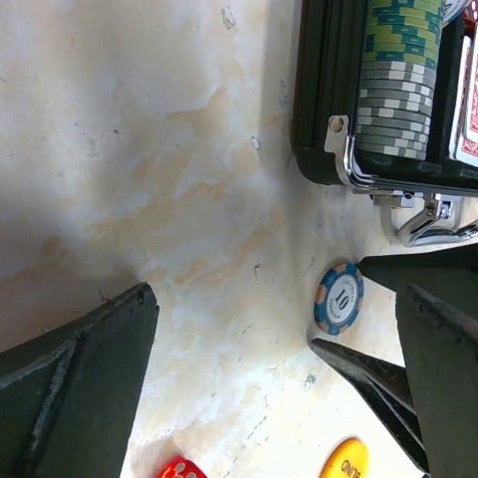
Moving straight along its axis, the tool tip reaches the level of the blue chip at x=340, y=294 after 45 millimeters.
